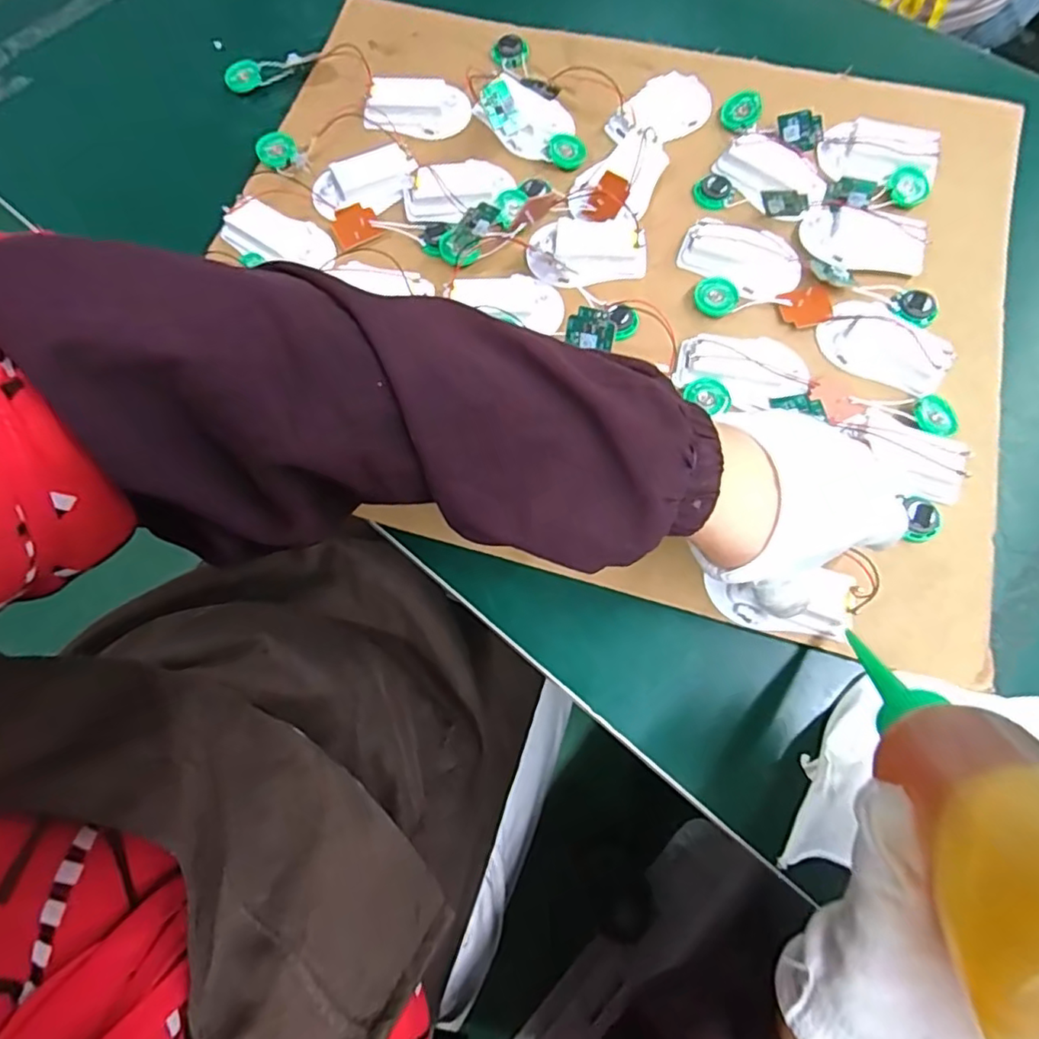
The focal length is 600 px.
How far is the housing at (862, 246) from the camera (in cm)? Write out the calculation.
Opposite edges: (798, 231), (925, 250)
Actual size ≈ 8.7 cm
Size in pixels = √((925 − 798)² + (250 − 231)²) = 128 px
Distance from the camera = focal length × actual size ÷ size in pixels = 600 × 8.7 ÷ 128 = 40.8 cm
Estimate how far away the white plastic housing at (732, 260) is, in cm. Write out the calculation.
Opposite edges: (686, 232), (799, 284)
Actual size ≈ 8.4 cm
Size in pixels = √((799 − 686)² + (284 − 232)²) = 124 px
Distance from the camera = focal length × actual size ÷ size in pixels = 600 × 8.4 ÷ 124 = 40.6 cm
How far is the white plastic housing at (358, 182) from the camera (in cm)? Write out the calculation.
Opposite edges: (312, 203), (417, 167)
Actual size ≈ 8.0 cm
Size in pixels = √((417 − 312)² + (203 − 167)²) = 111 px
Distance from the camera = focal length × actual size ÷ size in pixels = 600 × 8.0 ÷ 111 = 43.2 cm
